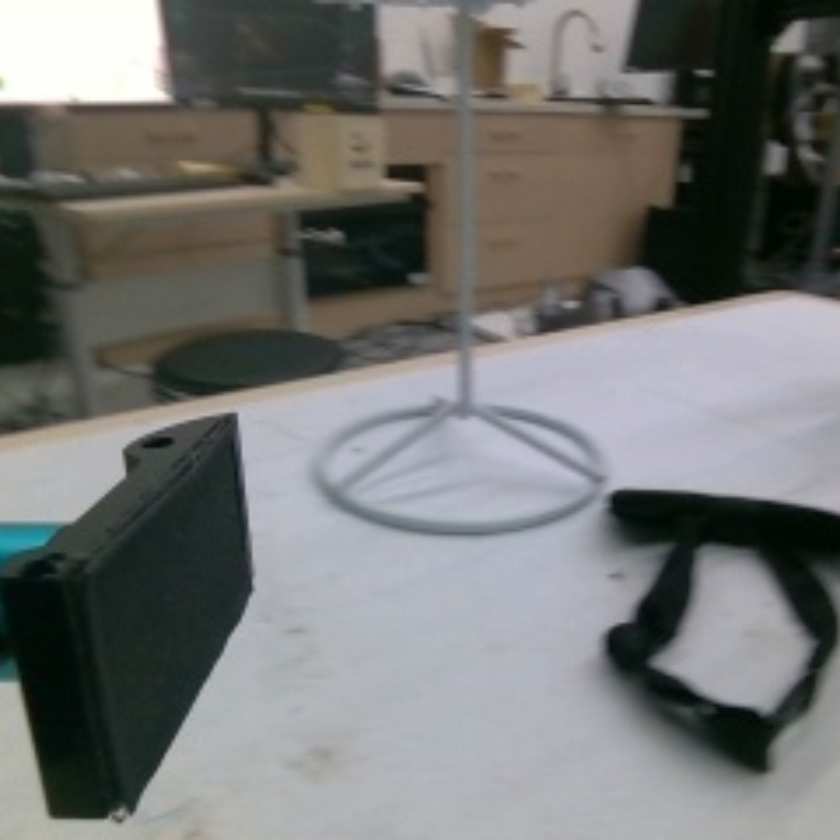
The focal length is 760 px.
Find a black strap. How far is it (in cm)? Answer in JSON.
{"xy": [785, 530], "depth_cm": 28.8}
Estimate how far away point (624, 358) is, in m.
0.525
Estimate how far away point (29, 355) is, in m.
2.487
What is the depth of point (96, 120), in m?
2.175
